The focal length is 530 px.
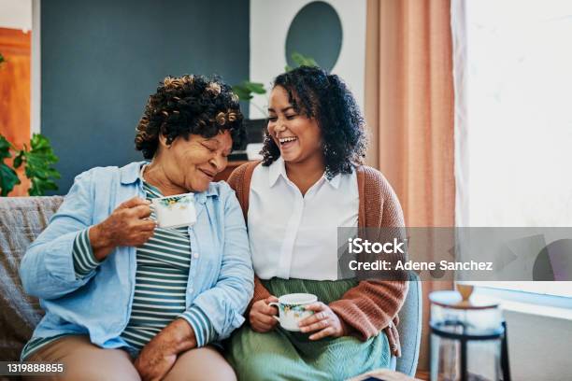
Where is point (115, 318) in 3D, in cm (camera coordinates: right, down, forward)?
(-39, 29, 120)

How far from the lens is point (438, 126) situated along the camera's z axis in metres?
2.52

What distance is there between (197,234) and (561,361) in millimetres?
1513

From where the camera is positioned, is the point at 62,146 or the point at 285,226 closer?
the point at 285,226

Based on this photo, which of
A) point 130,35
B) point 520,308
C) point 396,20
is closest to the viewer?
point 520,308

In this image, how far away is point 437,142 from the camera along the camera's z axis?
8.27ft

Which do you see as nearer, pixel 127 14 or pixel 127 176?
pixel 127 176

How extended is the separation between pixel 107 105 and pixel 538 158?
8.18 ft

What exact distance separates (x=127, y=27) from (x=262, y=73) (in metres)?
0.97

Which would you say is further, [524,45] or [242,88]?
[242,88]

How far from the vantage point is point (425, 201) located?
8.51 ft

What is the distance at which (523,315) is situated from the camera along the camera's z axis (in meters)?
2.11

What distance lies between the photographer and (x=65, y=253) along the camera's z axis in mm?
1128

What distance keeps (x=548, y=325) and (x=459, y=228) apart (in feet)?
1.95

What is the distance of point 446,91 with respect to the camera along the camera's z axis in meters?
2.52

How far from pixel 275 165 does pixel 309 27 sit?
209 centimetres

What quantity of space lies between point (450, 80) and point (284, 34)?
4.91 feet

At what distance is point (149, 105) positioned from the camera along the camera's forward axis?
1.46m

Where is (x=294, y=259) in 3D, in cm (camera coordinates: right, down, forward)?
(2, 19, 147)

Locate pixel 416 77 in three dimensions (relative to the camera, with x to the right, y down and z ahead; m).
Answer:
(0.64, -0.56, 2.60)

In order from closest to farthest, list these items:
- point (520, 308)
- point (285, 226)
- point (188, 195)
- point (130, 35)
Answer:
point (188, 195) → point (285, 226) → point (520, 308) → point (130, 35)

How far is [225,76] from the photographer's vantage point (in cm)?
383

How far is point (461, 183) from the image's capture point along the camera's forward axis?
2.48 metres
